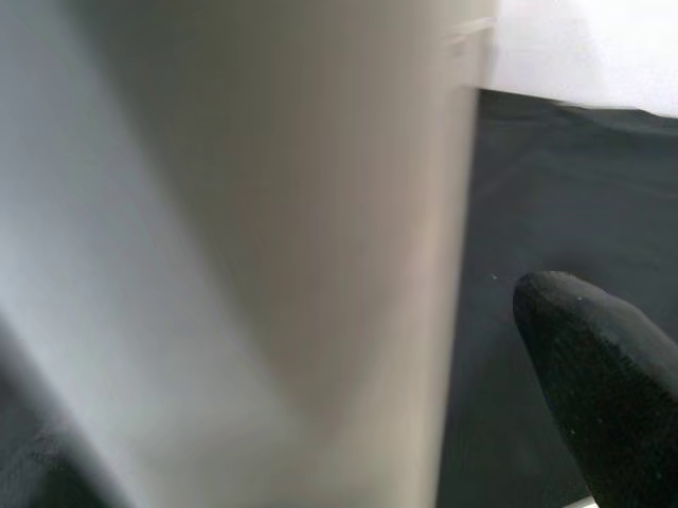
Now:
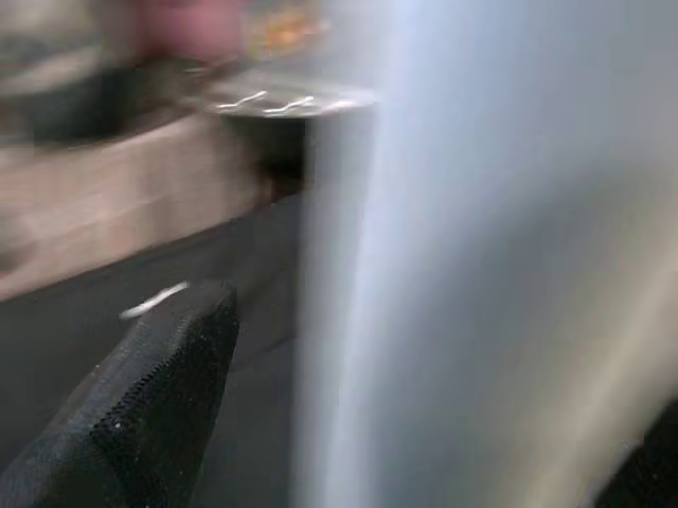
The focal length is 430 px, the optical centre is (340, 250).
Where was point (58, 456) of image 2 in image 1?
on the gripper
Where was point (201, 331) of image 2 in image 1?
on the gripper
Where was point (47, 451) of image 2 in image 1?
on the gripper
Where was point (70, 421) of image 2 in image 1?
on the gripper
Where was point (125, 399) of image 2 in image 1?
moved
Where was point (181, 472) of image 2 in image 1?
on the gripper
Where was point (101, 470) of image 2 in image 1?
on the gripper
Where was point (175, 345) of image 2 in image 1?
on the gripper
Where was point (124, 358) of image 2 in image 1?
on the gripper
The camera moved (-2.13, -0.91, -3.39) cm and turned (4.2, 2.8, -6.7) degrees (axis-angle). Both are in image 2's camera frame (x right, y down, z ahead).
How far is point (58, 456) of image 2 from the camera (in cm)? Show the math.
Same point in image 1: it moves with the camera, so can't triangulate
Depth ≈ 5.2 cm
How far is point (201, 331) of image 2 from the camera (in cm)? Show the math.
Same point in image 1: it moves with the camera, so can't triangulate
Depth ≈ 7.7 cm
